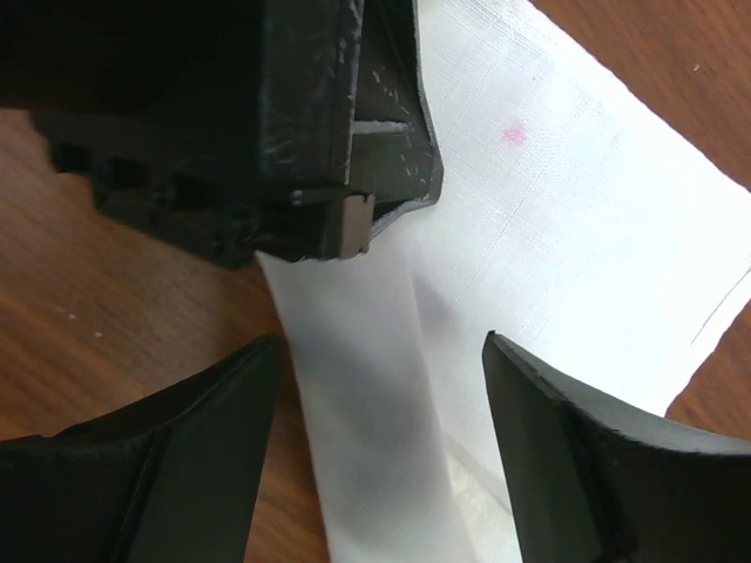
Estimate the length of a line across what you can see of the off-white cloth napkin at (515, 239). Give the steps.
Physical size ≈ 19.2 cm
Endpoints: (319, 488), (630, 94)
Apparent size = √((630 - 319)² + (488 - 94)²) = 502 px
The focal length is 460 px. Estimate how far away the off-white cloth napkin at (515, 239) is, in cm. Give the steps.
Depth = focal length · physical size / apparent size = 460 · 19.2 / 502 = 17.6 cm
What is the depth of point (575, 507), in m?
0.081
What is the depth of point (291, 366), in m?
0.171
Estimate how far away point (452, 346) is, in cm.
18.0
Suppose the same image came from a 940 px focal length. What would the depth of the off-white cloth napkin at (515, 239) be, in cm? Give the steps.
Depth = focal length · physical size / apparent size = 940 · 19.2 / 502 = 36.0 cm
